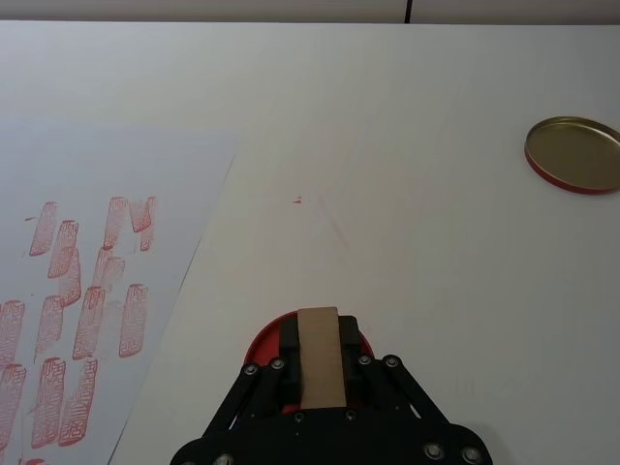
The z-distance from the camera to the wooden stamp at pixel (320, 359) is 154 mm.
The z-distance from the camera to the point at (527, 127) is 270 mm.
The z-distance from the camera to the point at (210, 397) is 188 mm.
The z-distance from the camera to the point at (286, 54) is 329 mm.
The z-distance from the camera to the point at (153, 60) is 340 mm.
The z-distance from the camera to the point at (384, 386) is 136 mm.
